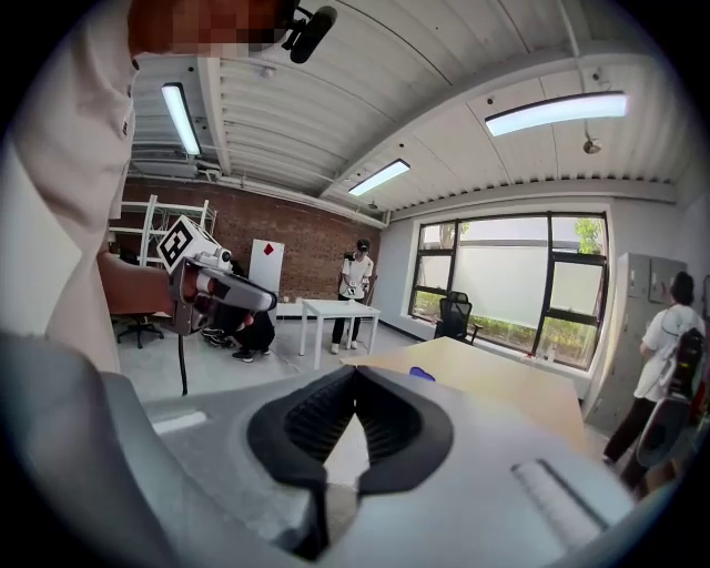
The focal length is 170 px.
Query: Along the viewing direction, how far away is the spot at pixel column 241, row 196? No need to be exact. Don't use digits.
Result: Nine feet.
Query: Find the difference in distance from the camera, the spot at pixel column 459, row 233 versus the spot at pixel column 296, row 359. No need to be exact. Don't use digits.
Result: Four feet.
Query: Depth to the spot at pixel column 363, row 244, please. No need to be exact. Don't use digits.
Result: Eight feet.
